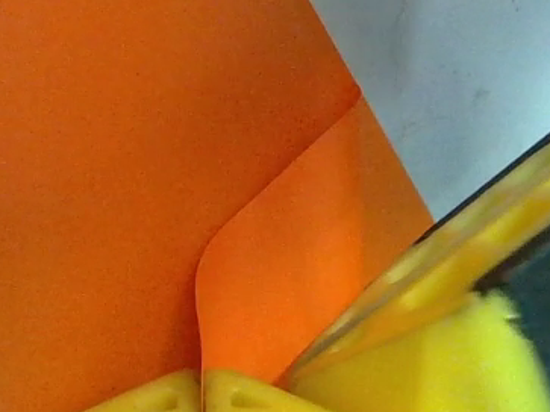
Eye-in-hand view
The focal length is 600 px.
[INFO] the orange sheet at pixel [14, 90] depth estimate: 85 millimetres
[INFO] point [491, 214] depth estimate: 87 millimetres
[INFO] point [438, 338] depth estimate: 65 millimetres
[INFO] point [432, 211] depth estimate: 140 millimetres
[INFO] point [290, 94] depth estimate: 119 millimetres
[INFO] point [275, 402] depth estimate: 81 millimetres
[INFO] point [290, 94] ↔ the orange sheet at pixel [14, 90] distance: 54 millimetres
